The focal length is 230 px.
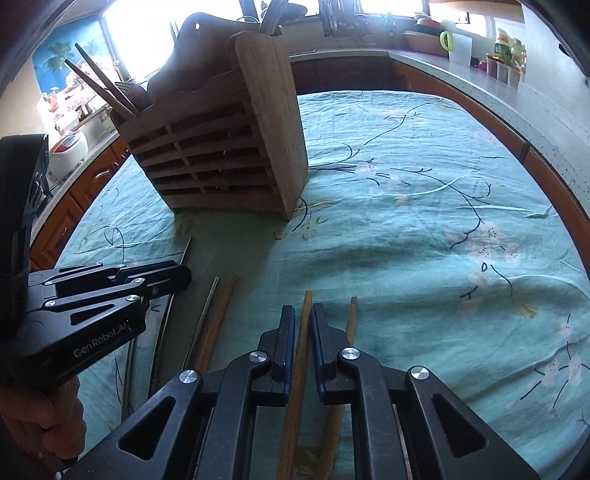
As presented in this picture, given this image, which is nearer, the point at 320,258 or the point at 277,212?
the point at 320,258

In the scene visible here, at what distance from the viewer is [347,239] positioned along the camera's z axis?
0.503ft

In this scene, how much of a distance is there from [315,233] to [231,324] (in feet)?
0.28

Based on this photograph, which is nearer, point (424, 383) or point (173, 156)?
point (424, 383)

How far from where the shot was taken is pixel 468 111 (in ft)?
1.00

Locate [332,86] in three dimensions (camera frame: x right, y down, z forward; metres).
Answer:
(0.159, -0.813, 0.880)

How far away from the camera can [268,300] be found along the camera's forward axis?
13.8 cm

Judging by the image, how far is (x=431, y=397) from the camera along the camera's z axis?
0.163 ft

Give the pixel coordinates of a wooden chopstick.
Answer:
(304, 314)

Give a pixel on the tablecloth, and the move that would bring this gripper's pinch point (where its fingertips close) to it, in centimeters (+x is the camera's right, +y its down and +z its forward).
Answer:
(423,221), offset (9.1, -6.0, 2.0)

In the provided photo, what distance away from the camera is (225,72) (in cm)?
8.7

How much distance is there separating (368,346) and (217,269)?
115 mm

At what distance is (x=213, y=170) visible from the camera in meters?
0.15

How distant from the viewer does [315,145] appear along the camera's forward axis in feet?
0.78

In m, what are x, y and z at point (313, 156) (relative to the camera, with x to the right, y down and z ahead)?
(0.015, -0.101, 0.224)

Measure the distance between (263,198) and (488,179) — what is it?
0.22 m

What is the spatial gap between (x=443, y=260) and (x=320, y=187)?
0.12 meters

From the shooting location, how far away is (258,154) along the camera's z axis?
13.2 centimetres

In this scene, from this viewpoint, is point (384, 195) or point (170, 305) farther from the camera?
point (384, 195)
